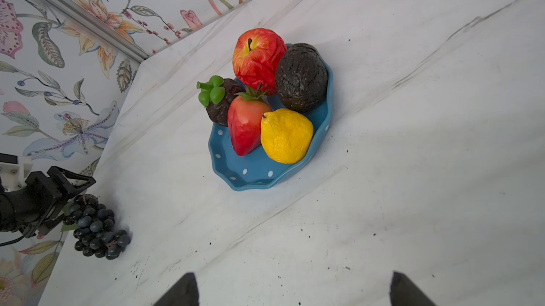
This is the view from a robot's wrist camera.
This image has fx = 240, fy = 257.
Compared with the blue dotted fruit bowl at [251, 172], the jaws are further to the right in the image.
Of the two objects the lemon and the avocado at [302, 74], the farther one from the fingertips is the avocado.
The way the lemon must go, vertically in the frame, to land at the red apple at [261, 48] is up.
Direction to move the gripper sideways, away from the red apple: right.
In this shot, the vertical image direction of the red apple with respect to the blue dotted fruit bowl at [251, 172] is up.
